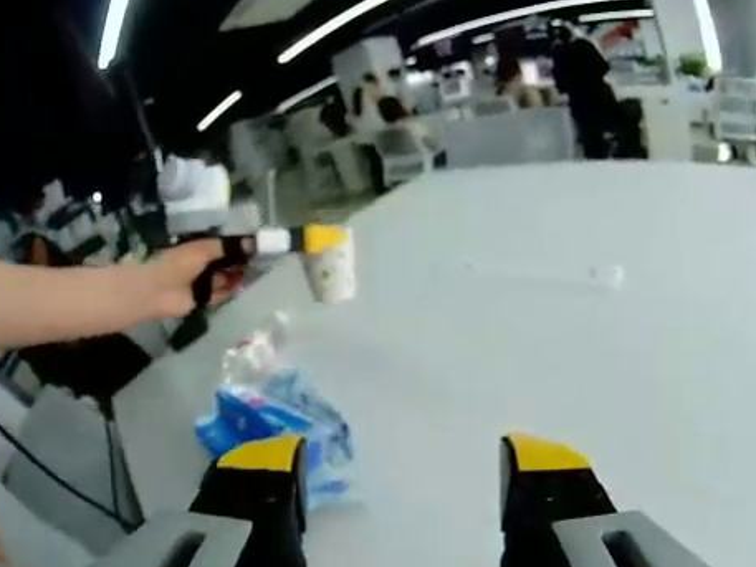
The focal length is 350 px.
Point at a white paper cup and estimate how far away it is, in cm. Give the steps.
Location: (330, 270)
Edge pixels: (305, 270), (354, 264)
Size in the image = √((354 − 305)² + (270 − 264)²) = 49 px
True size ≈ 5.6 cm
Depth = focal length × true size / size in the image = 350 × 5.6 / 49 = 40.0 cm
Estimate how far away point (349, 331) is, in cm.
49.5
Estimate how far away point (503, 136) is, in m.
1.053
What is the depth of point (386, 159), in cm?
302.2
